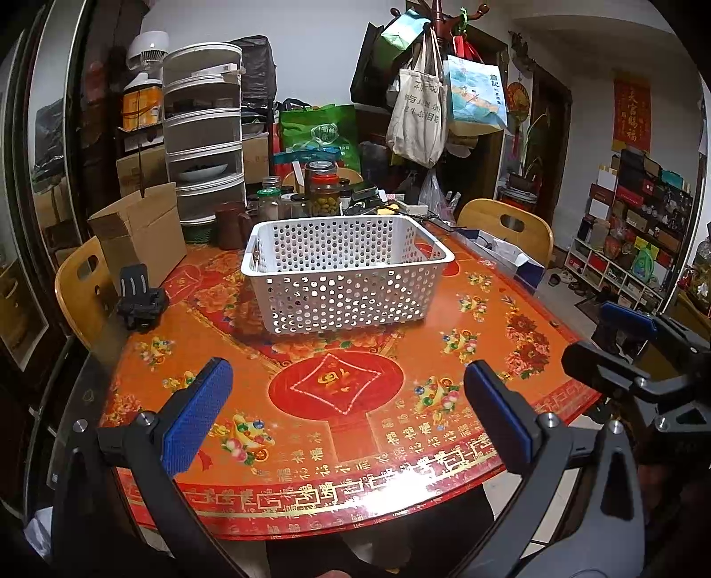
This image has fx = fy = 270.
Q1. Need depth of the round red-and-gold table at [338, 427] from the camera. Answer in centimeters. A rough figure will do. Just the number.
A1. 29

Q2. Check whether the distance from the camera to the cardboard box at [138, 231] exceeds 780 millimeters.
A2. nope

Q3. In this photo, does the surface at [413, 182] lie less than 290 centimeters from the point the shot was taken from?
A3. yep

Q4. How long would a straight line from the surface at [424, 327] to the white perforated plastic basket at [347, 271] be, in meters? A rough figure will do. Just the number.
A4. 0.18

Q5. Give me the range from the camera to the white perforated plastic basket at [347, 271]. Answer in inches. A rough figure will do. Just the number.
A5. 14

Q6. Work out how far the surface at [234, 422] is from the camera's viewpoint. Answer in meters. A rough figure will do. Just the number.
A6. 0.28

